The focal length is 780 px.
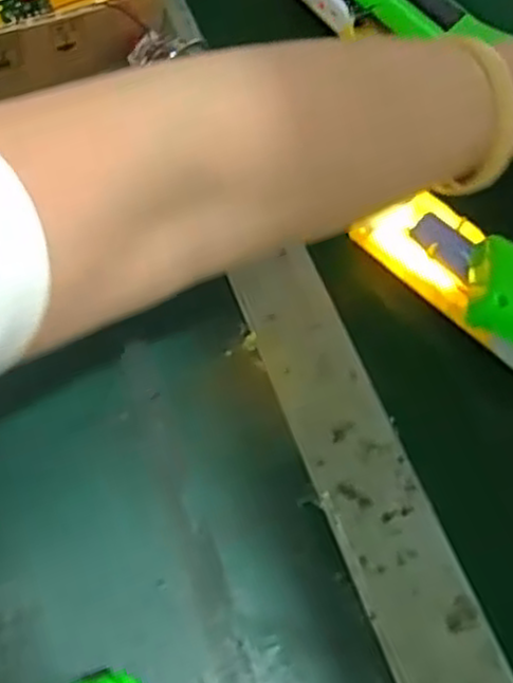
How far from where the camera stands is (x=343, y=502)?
336mm

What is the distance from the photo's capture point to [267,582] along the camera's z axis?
1.061 ft

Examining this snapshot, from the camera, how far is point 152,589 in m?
0.317

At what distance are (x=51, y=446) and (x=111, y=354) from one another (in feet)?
0.153

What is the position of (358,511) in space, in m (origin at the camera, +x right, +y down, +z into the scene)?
(0.036, 0.064, 0.335)

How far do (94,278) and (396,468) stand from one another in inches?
6.81

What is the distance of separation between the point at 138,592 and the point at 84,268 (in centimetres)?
15.2

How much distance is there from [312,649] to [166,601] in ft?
0.180

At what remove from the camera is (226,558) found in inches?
12.76

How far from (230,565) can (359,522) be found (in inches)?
2.09

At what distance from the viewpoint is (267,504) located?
0.332 meters

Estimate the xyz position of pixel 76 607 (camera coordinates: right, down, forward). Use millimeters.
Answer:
(-70, 99, 311)

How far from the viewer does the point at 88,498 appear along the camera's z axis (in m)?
0.323

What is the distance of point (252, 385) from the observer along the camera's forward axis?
0.351m

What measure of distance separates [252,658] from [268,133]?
0.191m

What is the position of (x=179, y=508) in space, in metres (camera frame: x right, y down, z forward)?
(-0.033, 0.064, 0.327)

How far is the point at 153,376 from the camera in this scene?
344 mm

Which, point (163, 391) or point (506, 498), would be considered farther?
point (506, 498)

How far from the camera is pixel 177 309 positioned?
0.355 m
